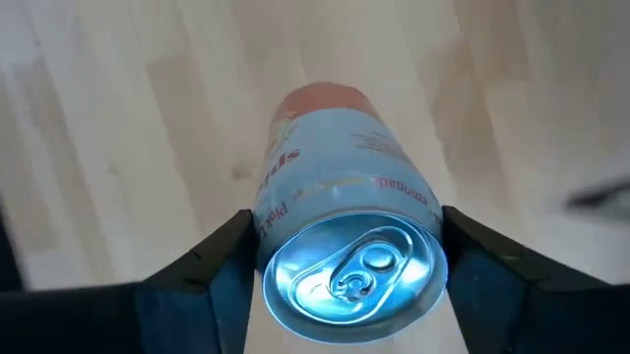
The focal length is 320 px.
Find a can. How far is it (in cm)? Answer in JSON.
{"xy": [350, 262], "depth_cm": 9.4}
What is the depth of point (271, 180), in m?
0.10
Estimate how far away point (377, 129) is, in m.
0.12
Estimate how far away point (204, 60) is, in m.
0.29
